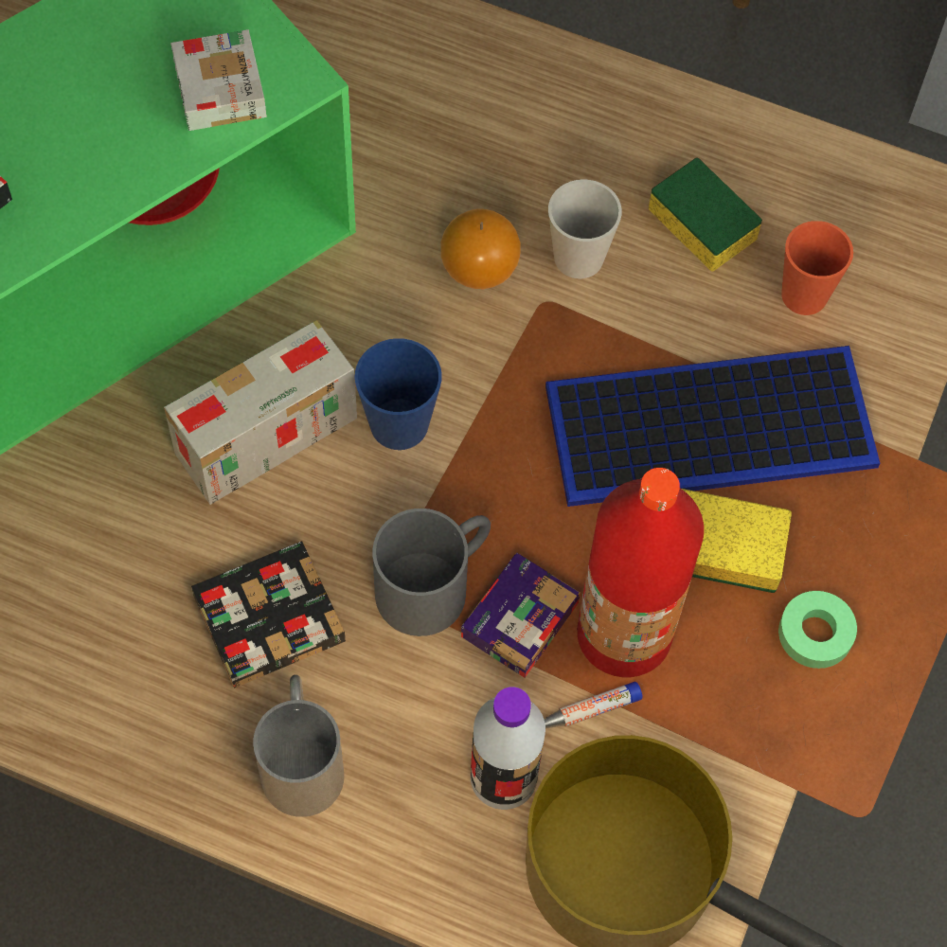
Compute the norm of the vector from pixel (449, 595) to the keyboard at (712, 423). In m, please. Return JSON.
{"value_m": 0.33}

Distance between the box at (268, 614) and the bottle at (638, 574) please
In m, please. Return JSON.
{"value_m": 0.38}

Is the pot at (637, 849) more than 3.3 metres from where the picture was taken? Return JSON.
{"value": false}

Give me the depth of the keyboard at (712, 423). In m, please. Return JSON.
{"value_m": 1.95}

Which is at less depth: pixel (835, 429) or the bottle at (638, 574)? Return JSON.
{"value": "bottle at (638, 574)"}

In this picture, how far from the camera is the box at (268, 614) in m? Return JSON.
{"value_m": 1.85}

